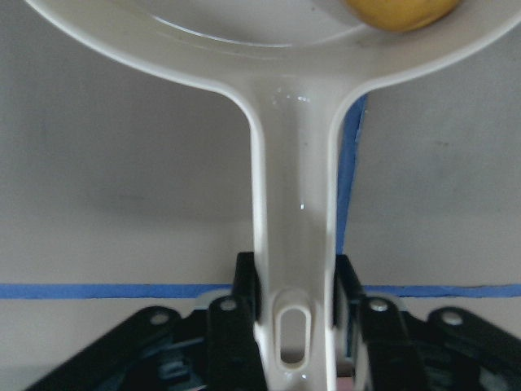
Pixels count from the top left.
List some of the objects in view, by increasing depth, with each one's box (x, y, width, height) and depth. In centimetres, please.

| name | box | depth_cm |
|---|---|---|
| blue tape | [335, 95, 32, 159] | 20.4 |
| blue tape | [0, 284, 521, 16] | 20.9 |

